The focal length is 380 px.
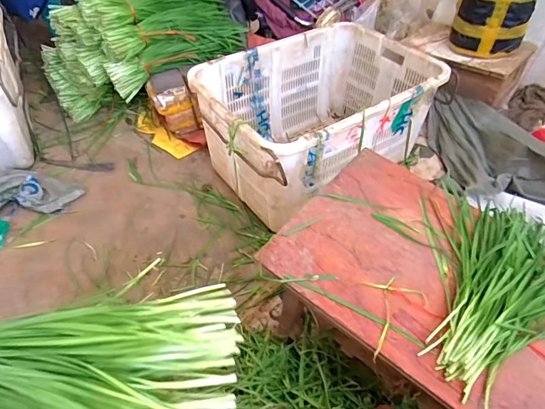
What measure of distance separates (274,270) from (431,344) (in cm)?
26.2

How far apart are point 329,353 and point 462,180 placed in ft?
2.48

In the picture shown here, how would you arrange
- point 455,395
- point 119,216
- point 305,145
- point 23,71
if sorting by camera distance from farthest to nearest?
point 23,71
point 119,216
point 305,145
point 455,395

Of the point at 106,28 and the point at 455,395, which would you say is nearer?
the point at 455,395

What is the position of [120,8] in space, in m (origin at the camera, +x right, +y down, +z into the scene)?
(-0.501, -0.646, 1.271)

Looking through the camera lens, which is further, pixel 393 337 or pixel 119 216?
pixel 119 216

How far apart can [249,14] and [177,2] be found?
0.988 feet

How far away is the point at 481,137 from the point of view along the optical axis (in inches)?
55.91

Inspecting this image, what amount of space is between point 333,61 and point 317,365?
3.766 ft

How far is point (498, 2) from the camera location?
1.28 m

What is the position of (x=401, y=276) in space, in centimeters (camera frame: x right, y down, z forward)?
(21.9, 12.2, 65.3)

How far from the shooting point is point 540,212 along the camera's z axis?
117.5 centimetres

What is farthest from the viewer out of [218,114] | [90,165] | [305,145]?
[90,165]

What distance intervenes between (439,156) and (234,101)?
0.75 meters

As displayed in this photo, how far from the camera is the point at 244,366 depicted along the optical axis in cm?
79.6

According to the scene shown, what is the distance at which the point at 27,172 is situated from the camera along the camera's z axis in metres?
1.23

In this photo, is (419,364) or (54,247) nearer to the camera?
(419,364)

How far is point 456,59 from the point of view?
144.8 centimetres

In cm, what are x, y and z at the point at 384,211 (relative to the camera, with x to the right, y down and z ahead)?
(21.8, 1.4, 74.7)

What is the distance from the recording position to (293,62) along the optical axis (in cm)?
139.1

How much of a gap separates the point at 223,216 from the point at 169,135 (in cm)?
44.5

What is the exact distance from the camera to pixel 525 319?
61.9 cm

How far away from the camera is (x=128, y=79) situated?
1.37 metres
